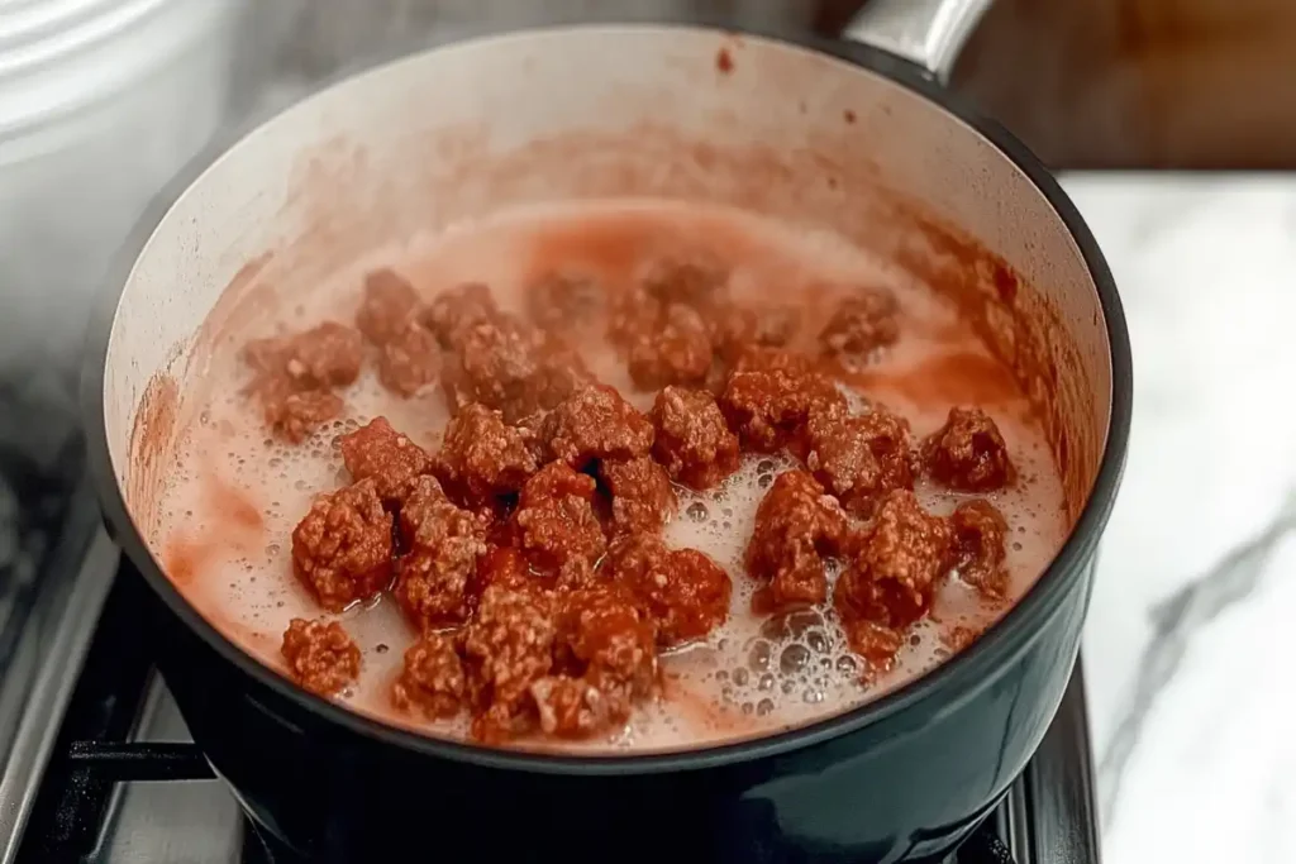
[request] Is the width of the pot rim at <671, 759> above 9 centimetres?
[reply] Yes
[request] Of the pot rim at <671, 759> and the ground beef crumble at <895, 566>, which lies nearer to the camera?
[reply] The pot rim
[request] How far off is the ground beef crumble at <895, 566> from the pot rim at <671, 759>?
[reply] Roughly 10.3 centimetres
